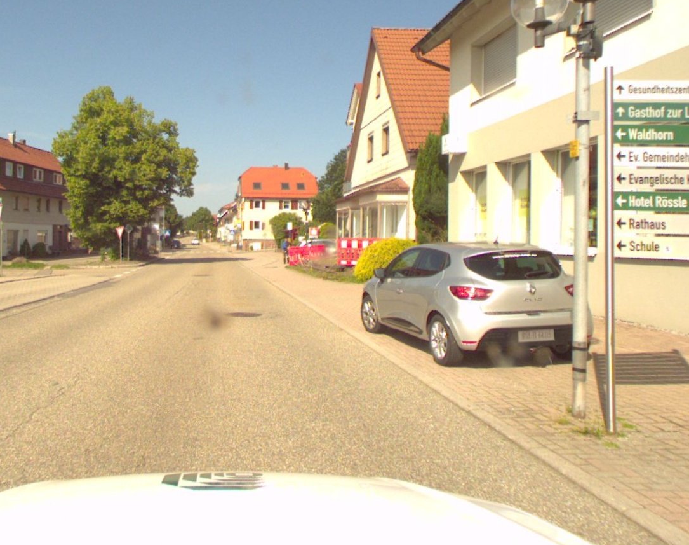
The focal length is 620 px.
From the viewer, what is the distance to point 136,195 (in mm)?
39980

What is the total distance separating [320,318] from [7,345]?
5831mm

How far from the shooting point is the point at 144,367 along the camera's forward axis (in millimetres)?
7209

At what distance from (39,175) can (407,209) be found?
3960 cm

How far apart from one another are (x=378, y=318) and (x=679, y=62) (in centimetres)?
539

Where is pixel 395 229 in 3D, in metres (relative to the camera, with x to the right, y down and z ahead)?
(1.80, -1.77, 26.29)

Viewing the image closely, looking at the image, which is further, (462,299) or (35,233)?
(35,233)

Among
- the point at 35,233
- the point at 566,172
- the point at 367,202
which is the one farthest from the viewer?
the point at 35,233

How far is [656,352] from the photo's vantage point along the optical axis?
8.64 meters

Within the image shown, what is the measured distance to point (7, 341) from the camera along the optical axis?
8.86m

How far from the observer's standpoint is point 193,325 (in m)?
10.9

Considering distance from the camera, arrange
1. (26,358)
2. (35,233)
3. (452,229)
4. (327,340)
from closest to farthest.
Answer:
(26,358) < (327,340) < (452,229) < (35,233)

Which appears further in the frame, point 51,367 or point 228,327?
point 228,327

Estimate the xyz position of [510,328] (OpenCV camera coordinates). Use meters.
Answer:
(1.73, 0.60, 7.50)

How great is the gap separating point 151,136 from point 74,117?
19.2 ft

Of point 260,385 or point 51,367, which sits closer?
point 260,385

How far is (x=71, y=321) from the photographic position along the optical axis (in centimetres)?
1114

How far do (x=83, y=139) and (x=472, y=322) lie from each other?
35005 mm

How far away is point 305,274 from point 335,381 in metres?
20.0

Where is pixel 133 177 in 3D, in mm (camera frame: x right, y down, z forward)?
(-13588, -5975, 37306)

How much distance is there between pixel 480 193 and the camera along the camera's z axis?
16968mm

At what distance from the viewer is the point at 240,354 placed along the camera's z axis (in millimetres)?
8324

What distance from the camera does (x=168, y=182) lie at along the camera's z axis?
40.9m
